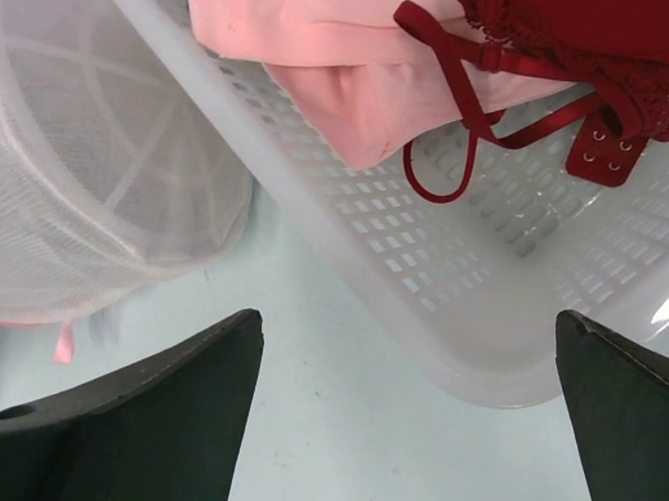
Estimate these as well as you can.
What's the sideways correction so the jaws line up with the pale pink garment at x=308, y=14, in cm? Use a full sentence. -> The left/right displacement of the pale pink garment at x=308, y=14 relative to the tool tip is 4.3 cm to the left.
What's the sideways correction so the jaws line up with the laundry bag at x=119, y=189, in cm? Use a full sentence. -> The left/right displacement of the laundry bag at x=119, y=189 relative to the tool tip is 12.6 cm to the left.
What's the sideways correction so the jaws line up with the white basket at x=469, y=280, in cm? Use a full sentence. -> The left/right displacement of the white basket at x=469, y=280 relative to the tool tip is 2.9 cm to the right.
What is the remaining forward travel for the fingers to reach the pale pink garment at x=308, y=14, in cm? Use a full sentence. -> Along where the gripper points, the separation between its tips and the pale pink garment at x=308, y=14 is 14.1 cm.
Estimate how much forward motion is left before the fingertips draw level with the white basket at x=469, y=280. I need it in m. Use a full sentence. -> Moving straight along its axis, the tool tip reaches the level of the white basket at x=469, y=280 after 0.062 m.
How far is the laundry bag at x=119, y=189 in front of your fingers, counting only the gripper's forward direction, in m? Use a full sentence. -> Looking down the gripper's axis, the fingertips are behind the laundry bag at x=119, y=189 by 0.082 m.
